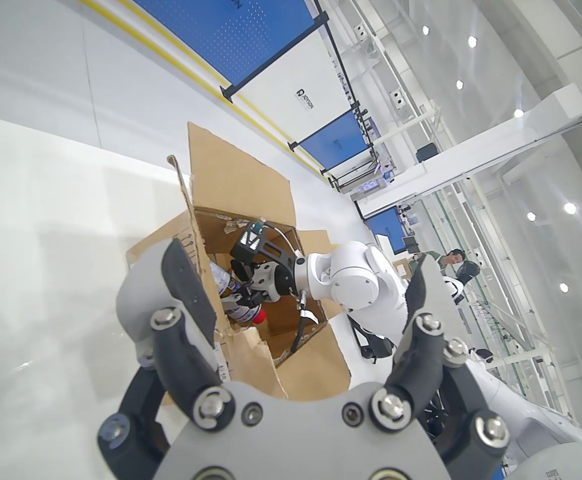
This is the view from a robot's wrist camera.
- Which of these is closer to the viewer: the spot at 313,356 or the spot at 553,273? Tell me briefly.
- Should be the spot at 313,356.
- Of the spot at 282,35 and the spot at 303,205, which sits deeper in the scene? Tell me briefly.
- Farther: the spot at 303,205
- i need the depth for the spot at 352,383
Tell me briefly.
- Roughly 7.6 ft from the viewpoint.
